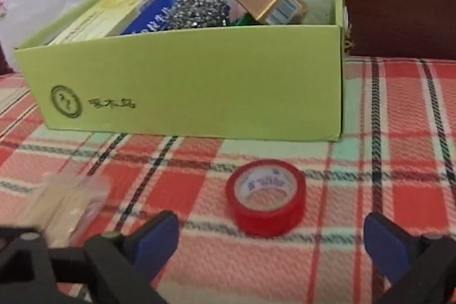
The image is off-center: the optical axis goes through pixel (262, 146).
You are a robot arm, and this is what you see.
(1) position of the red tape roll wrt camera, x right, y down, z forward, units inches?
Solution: (0.0, 1.6, 8.1)
